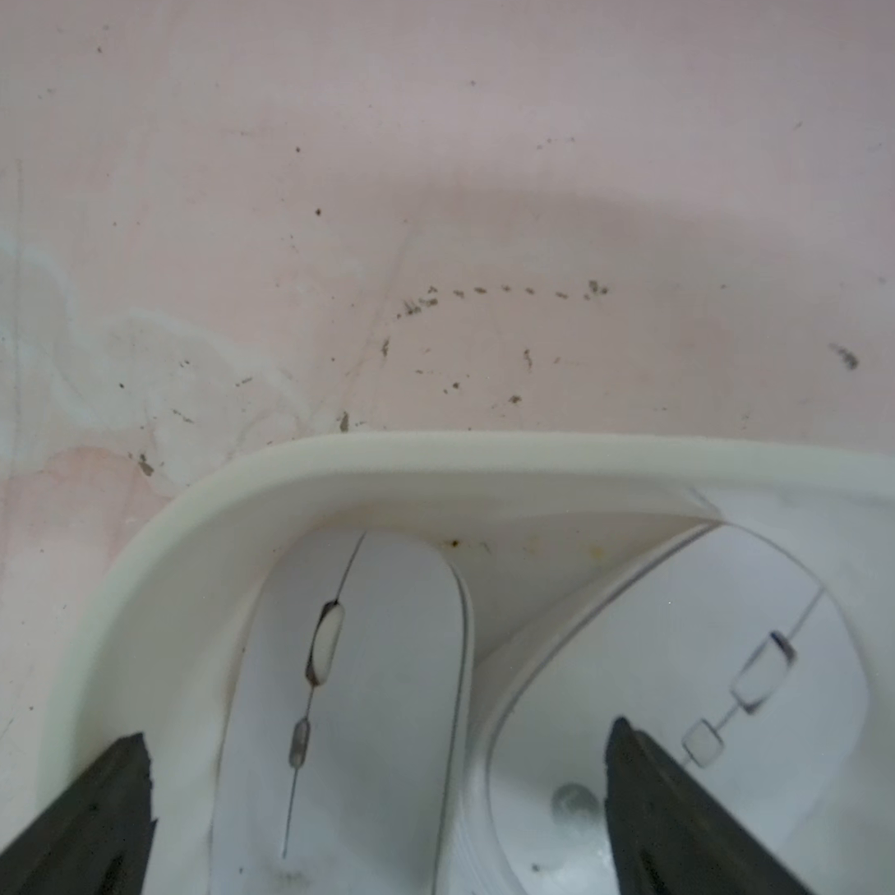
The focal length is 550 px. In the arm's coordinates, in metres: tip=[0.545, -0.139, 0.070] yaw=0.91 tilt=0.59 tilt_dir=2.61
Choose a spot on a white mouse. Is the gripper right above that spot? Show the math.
White mouse: pixel (371, 624)
Spot straight below the gripper: (384, 748)
Error right in the image ≈ -0.003 m
Error up in the image ≈ 0.020 m
Image right, in the arm's axes = (cos(yaw), sin(yaw)) = (cos(0.91), sin(0.91)) = (0.614, 0.790)
Image up, in the arm's axes = (-sin(yaw), cos(yaw)) = (-0.790, 0.614)
Move = error right * image right + error up * image up = -0.003 * (0.614, 0.790) + 0.020 * (-0.790, 0.614) = (-0.018, 0.010) m
Goal = tip + move = (0.545, -0.139) + (-0.018, 0.010) = (0.527, -0.129) m
Distance to move = sqrt((-0.018)^2 + 0.010^2) = 0.021 m
Lined up (within 0.02 m)? 0.021 >= 0.02, so no
